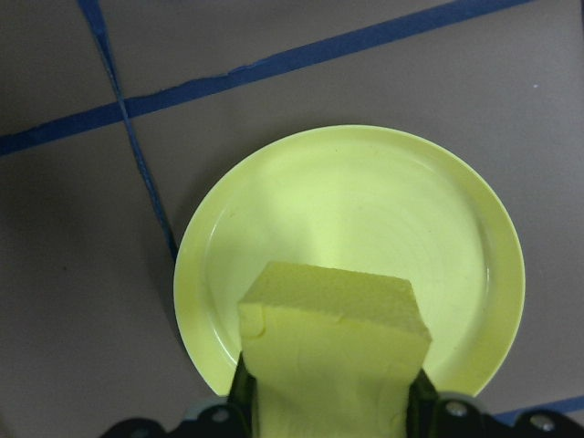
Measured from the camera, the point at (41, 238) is 25.3 centimetres away.
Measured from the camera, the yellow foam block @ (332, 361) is 13.0 centimetres away.
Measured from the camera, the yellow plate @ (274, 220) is 24.2 centimetres away.
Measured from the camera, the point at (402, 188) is 23.6 centimetres away.
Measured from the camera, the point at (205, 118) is 22.8 centimetres away.
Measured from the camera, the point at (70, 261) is 25.6 centimetres away.
